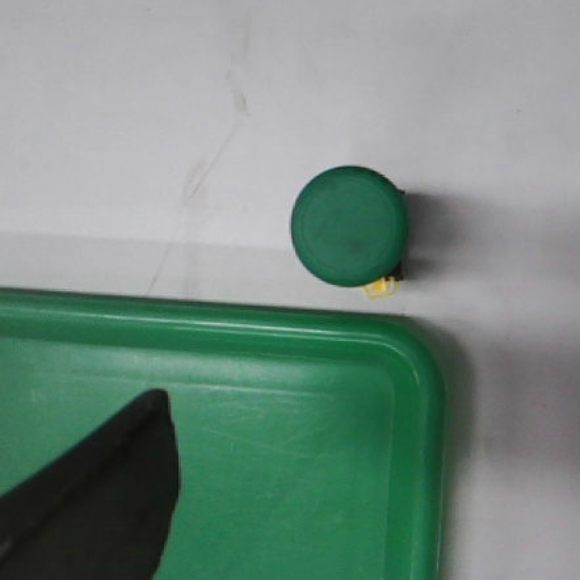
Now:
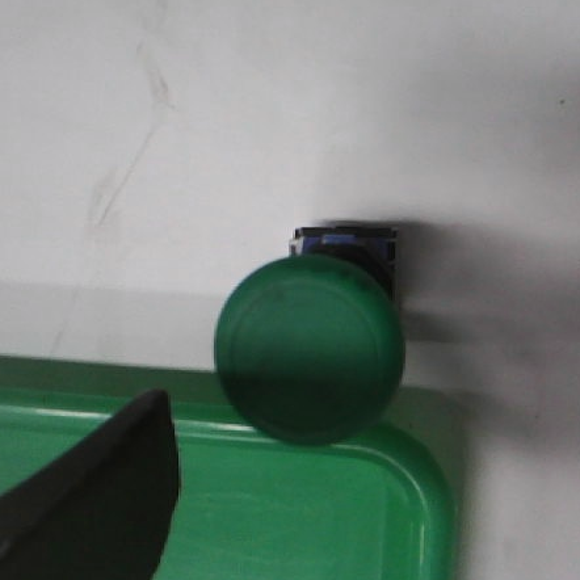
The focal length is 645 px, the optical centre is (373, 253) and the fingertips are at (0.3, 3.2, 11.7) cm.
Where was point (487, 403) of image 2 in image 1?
[471, 328]
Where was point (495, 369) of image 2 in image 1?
[477, 301]
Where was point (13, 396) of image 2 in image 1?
[122, 308]
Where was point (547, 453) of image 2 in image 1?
[517, 367]
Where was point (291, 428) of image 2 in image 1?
[337, 270]
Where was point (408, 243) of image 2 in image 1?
[414, 207]
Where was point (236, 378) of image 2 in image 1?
[304, 239]
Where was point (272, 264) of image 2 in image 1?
[329, 170]
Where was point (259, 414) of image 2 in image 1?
[318, 260]
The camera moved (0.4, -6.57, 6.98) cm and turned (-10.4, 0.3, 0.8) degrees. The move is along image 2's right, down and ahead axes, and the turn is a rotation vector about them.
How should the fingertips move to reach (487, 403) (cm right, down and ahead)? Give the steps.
Same point in image 1: (471, 328)
Lens distortion: small
With the camera's turn undone = (471, 328) rotated by (10.4, -0.3, -0.8) degrees = (467, 209)
Disparity in y = 209 - 403 = -194 px
Pixels from centre = 209 - 253 = -44 px
Depth = (focal length · move down - pixels from centre · move ahead) / disparity = (645 · (-6.57) - (-44) · 6.98) / (-194) = (-4237.65 - (-307.12)) / (-194) = -3930.53 / (-194) = 20.3 cm
Right of the camera = (x - centre x) · depth / focal length = (487 - 373) · 20.3 / 645 = 3.6 cm
Down from the camera = (y - centre y) · depth / focal length = (403 - 253) · 20.3 / 645 = 4.7 cm
From the fingertips = (right, down, depth) - fingertips = (3.6, 4.7, 20.3) - (0.3, 3.2, 11.7) = (3.3, 1.5, 8.6) cm
Is that point where the fingertips would close? no
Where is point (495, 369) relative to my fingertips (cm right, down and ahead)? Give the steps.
Same point in image 1: (477, 301)
Lens distortion: small
With the camera's turn undone = (477, 301) rotated by (10.4, -0.3, -0.8) degrees = (474, 182)
Disparity in y = 182 - 369 = -187 px
Pixels from centre = 182 - 253 = -71 px
Depth = (focal length · move down - pixels from centre · move ahead) / disparity = (645 · (-6.57) - (-71) · 6.98) / (-187) = (-4237.65 - (-495.58)) / (-187) = -3742.07 / (-187) = 20.0 cm
Right of the camera = (x - centre x) · depth / focal length = (495 - 373) · 20.0 / 645 = 3.8 cm
Down from the camera = (y - centre y) · depth / focal length = (369 - 253) · 20.0 / 645 = 3.6 cm
From the fingertips = (right, down, depth) - fingertips = (3.8, 3.6, 20.0) - (0.3, 3.2, 11.7) = (3.5, 0.4, 8.3) cm
Is that point where the fingertips would close? no
